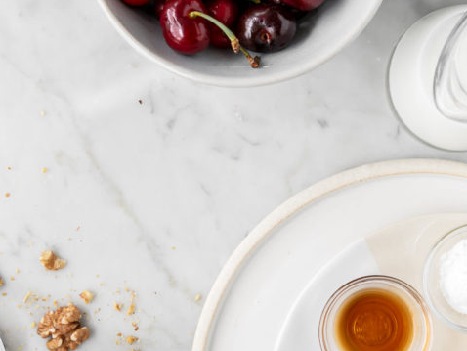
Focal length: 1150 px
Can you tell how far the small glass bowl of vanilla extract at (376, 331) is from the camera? 60.2 cm from the camera.
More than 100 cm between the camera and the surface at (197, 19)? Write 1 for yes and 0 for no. 0
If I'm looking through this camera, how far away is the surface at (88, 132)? It's about 61.7 cm away.
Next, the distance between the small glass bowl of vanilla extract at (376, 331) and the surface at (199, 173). Approximately 12.6 cm.
